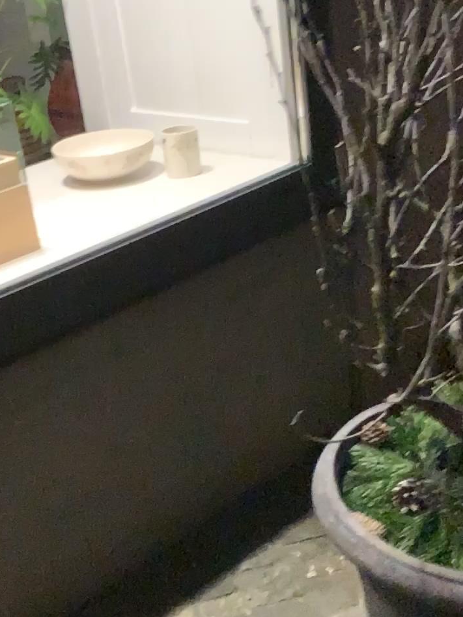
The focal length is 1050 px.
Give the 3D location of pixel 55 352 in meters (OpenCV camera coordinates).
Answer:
(-0.31, 0.08, 1.82)

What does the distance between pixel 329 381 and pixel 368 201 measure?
852 mm

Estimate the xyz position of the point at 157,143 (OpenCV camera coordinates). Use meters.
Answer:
(-0.17, -0.39, 2.45)

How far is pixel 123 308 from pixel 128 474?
13.2 inches

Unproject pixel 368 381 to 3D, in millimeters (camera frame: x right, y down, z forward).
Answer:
(308, 166, 2355)

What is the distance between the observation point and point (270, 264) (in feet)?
7.22

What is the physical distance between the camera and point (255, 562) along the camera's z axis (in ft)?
6.84

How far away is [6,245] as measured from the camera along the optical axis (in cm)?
193

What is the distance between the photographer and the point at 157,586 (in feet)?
6.66

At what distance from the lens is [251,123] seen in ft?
7.98

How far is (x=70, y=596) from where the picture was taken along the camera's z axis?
1.95m

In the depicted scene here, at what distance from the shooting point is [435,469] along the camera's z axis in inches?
63.3

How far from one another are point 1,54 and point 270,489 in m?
1.48

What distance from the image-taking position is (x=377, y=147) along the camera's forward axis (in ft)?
5.52

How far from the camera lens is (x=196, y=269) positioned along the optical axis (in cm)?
203
